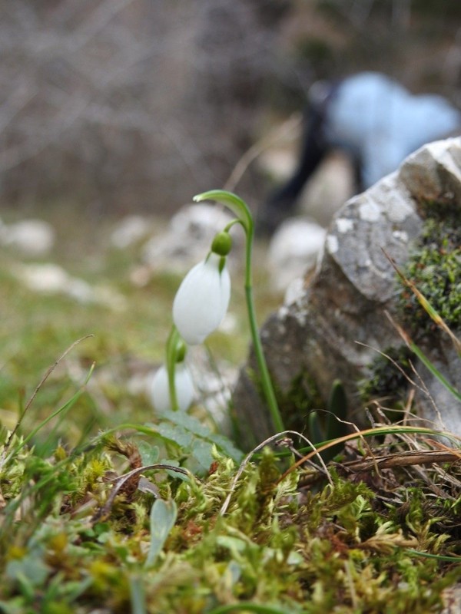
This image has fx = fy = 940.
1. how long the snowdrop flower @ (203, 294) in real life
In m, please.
Roughly 0.037 m at its longest.
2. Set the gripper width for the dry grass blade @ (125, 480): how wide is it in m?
I'd put it at 0.002 m.
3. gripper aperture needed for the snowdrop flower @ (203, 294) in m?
About 0.016 m across.
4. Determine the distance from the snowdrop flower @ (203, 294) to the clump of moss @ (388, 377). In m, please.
approx 0.064 m
